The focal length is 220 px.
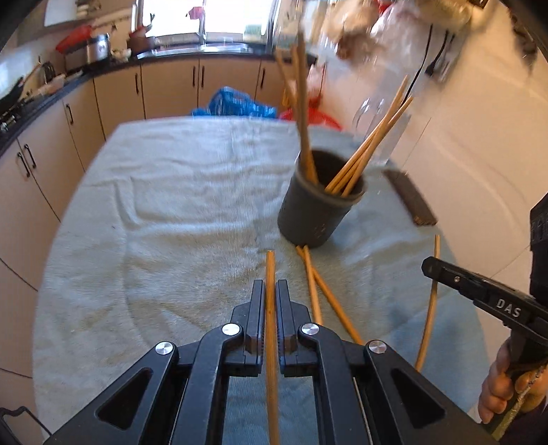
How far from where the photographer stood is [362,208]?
352 millimetres

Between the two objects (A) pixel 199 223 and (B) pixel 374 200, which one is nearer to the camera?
(A) pixel 199 223

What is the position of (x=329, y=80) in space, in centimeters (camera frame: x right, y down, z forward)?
(30.9, -78.3, 98.0)

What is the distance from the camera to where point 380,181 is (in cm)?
42.6

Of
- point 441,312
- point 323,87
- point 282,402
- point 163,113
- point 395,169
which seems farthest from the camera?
point 163,113

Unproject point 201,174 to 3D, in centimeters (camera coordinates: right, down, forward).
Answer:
(-11.4, -7.6, 32.5)

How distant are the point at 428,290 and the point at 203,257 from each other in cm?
33.6

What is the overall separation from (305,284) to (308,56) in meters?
1.51

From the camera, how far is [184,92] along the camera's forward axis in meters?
1.09

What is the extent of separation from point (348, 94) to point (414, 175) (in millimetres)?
537

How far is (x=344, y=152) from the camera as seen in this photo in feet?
1.54

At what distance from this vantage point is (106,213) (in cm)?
24.0

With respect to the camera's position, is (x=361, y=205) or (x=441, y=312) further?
(x=361, y=205)

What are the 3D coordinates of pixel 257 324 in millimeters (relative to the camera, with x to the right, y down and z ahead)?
(-7, 42, 83)

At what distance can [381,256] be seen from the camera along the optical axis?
29.4 centimetres

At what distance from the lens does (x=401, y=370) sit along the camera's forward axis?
0.05 metres

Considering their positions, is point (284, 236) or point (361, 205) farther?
point (361, 205)

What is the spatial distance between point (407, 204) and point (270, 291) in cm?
39.6

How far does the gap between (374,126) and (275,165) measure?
26.7cm

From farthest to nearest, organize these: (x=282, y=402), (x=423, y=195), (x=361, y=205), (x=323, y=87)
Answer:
(x=323, y=87), (x=423, y=195), (x=361, y=205), (x=282, y=402)

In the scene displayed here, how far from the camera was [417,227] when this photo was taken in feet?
1.18

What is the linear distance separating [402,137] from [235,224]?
65.2 cm

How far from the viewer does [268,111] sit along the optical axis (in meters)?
0.67
